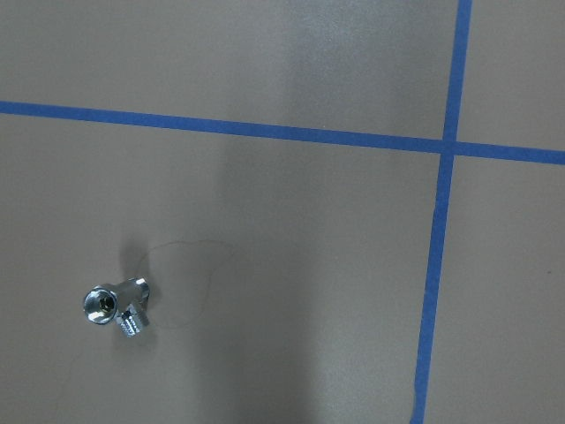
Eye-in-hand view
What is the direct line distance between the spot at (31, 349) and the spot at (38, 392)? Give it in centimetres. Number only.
3.6
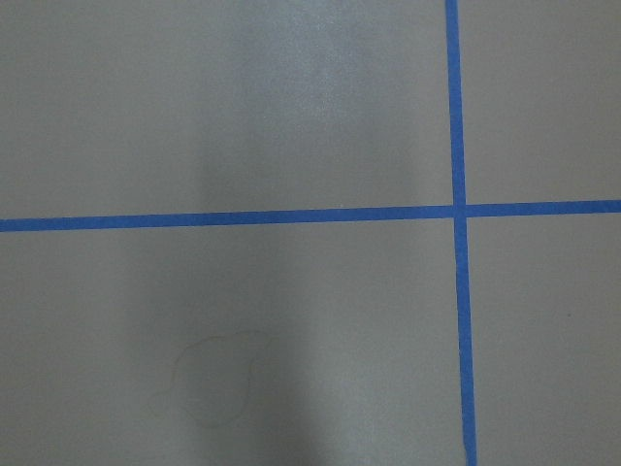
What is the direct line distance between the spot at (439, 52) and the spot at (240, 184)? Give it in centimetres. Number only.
19.3
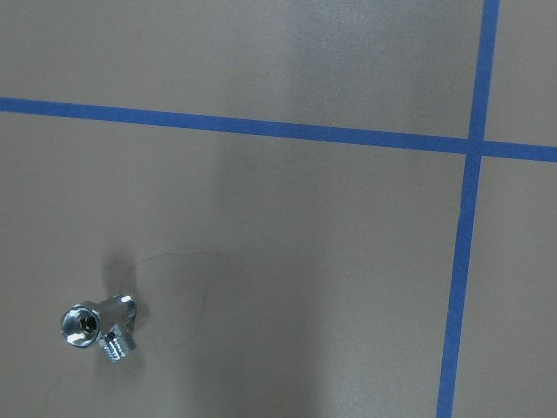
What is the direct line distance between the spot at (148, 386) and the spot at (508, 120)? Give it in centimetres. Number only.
30.6
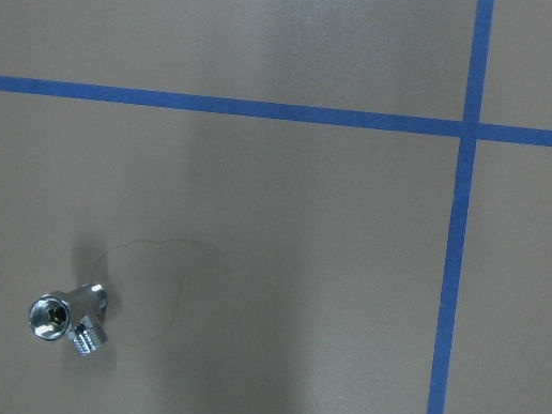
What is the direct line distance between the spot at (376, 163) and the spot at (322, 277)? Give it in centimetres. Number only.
8.0
